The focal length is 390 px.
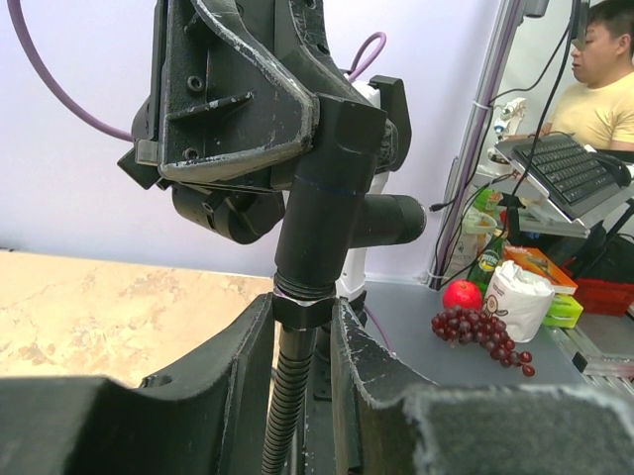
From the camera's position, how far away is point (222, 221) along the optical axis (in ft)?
0.67

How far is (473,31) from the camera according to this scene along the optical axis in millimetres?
706

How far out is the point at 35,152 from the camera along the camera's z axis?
80.6cm

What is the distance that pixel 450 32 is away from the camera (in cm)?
70.8

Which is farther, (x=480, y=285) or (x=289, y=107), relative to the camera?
(x=480, y=285)

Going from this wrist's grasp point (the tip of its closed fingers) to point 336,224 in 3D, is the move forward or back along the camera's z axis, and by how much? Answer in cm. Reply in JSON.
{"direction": "back", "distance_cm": 2.6}

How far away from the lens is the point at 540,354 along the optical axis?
0.73 meters

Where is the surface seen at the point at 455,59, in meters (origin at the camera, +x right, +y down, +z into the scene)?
(0.251, -0.344, 0.728)

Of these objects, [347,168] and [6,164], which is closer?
[347,168]

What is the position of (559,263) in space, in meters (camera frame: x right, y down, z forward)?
(0.850, 0.083, 1.379)

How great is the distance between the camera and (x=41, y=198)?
850mm

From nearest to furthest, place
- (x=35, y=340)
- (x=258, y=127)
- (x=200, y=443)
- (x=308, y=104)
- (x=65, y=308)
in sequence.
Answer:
(x=200, y=443), (x=308, y=104), (x=258, y=127), (x=35, y=340), (x=65, y=308)

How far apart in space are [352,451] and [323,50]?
0.17 meters

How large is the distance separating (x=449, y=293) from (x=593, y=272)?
196.3 centimetres

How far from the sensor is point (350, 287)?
55.9 centimetres

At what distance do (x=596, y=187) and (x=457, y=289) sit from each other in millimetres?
308

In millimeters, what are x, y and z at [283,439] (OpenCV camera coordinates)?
(-16, 82, 158)

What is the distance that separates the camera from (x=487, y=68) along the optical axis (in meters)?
0.71

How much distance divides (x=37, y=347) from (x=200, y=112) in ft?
2.14

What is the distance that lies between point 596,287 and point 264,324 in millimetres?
2723

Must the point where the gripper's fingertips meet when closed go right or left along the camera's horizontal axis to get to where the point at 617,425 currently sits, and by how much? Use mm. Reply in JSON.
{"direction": "right", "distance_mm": 32}

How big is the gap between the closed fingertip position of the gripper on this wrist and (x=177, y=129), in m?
0.09

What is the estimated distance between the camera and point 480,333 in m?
0.71

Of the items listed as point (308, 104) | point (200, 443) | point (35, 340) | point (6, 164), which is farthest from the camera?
point (6, 164)

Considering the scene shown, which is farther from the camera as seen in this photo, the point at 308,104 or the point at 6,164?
the point at 6,164

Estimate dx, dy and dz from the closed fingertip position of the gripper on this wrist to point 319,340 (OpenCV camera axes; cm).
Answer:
(0.2, 14.4, 50.2)

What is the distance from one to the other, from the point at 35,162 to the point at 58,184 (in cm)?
6.1
